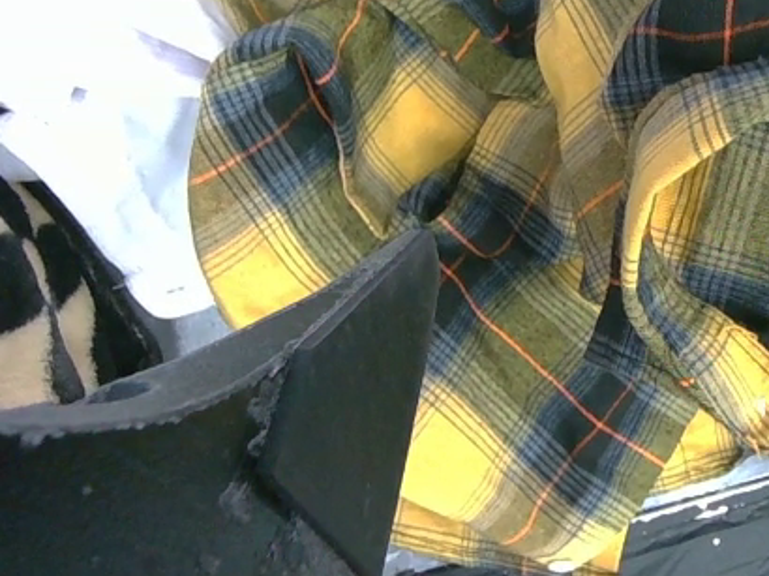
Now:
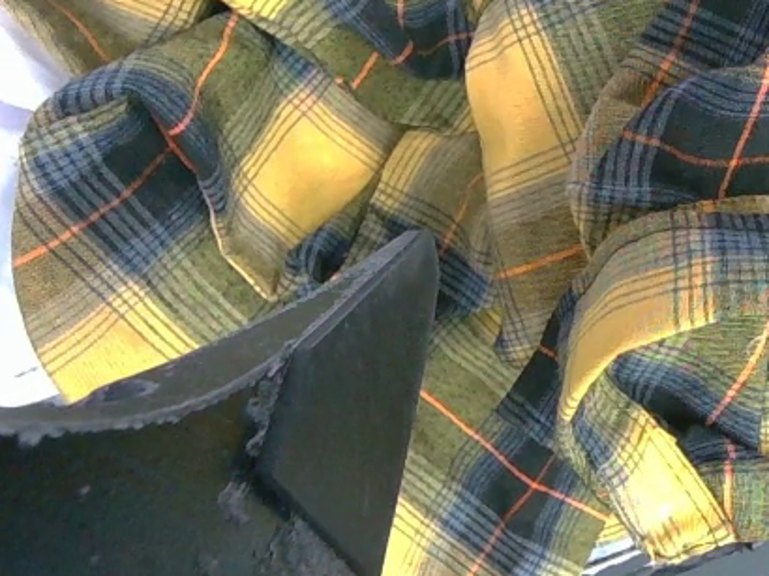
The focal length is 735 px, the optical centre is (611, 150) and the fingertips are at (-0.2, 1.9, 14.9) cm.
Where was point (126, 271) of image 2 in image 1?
[272, 199]
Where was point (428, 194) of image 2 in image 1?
[516, 157]
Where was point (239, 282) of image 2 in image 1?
[356, 221]
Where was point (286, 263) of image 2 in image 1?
[396, 206]
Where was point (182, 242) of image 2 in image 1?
[315, 180]
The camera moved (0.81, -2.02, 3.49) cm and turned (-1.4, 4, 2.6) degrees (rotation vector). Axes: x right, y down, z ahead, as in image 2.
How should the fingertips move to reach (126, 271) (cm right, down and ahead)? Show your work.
In image 1: (272, 199)
Lens distortion: small
With the camera's turn undone = (272, 199) rotated by (1.4, -4, -2.6) degrees = (211, 199)
Disparity in x = 211 − 126 = 85 px
Pixels from centre = 211 − 611 = -400 px
Depth = (focal length × move right − pixels from centre × move ahead) ÷ disparity = (735 × 0.81 − (-400) × 3.49) ÷ 85 = (595.35 − (-1396)) ÷ 85 = 1991.35 ÷ 85 = 23.4 cm
Right of the camera ≈ -15.6 cm
Down from the camera ≈ 3.9 cm
From the fingertips = (right, down, depth) − fingertips = (-15.6, 3.9, 23.4) − (-0.2, 1.9, 14.9) = (-15.4, 2.0, 8.5) cm
Would the fingertips close on that exact spot? no
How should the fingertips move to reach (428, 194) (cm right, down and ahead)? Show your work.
In image 1: (516, 157)
Lens distortion: small
With the camera's turn undone = (516, 157) rotated by (1.4, -4, -2.6) degrees = (463, 145)
Disparity in y = 145 − 194 = -49 px
Pixels from centre = 145 − 150 = -5 px
Depth = (focal length × move down − pixels from centre × move ahead) ÷ disparity = (735 × (-2.02) − (-5) × 3.49) ÷ (-49) = (-1484.7 − (-17.45)) ÷ (-49) = -1467.25 ÷ (-49) = 29.9 cm
Right of the camera = (x − centre x) × depth ÷ focal length = (428 − 611) × 29.9 ÷ 735 = -7.4 cm
Down from the camera = (y − centre y) × depth ÷ focal length = (194 − 150) × 29.9 ÷ 735 = 1.8 cm
From the fingertips = (right, down, depth) − fingertips = (-7.4, 1.8, 29.9) − (-0.2, 1.9, 14.9) = (-7.2, -0.1, 15.0) cm
Would the fingertips close on that exact spot? no
